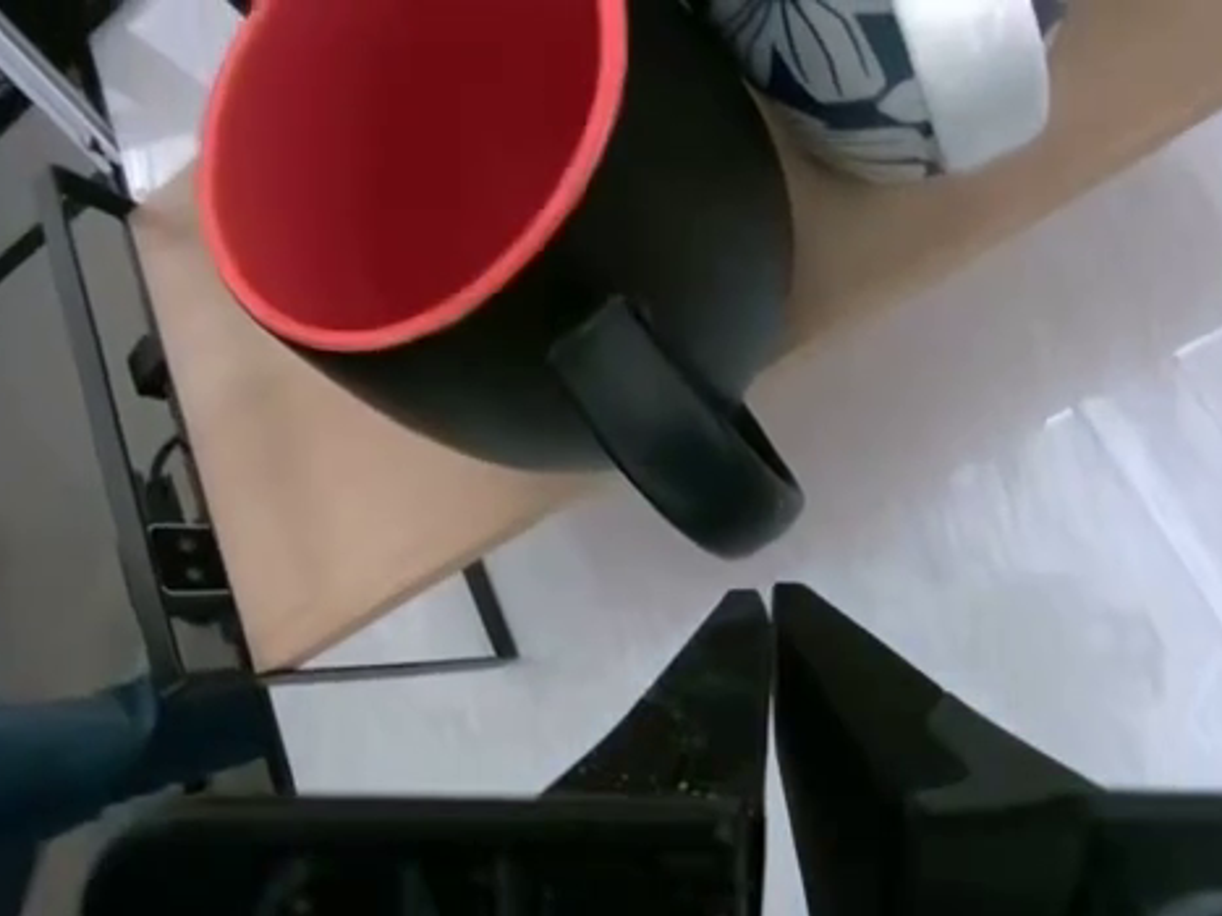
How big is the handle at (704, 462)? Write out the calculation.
Real size ≈ 4.5 cm
Edges: (572, 330), (778, 536)
Apparent size = sqrt((778 - 572)^2 + (536 - 330)^2) = 291 px
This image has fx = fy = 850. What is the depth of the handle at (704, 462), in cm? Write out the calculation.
Distance = focal length * real size / apparent size = 850 * 4.5 / 291 = 13.1 cm
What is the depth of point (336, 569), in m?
0.263
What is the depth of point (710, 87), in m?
0.149
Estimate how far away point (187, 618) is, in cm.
26.1
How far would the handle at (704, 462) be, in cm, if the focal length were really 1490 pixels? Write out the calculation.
Distance = focal length * real size / apparent size = 1490 * 4.5 / 291 = 23.0 cm
